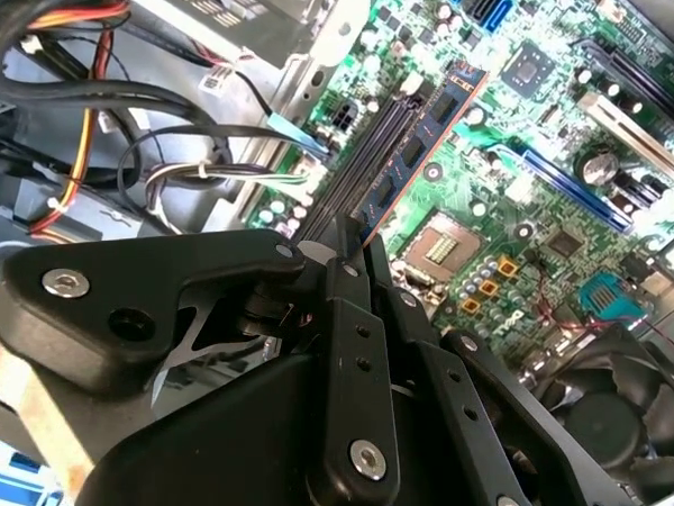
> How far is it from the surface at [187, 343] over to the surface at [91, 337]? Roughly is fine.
Approximately 3cm
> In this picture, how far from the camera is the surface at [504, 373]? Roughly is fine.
Approximately 11cm
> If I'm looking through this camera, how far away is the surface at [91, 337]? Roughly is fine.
Approximately 6cm
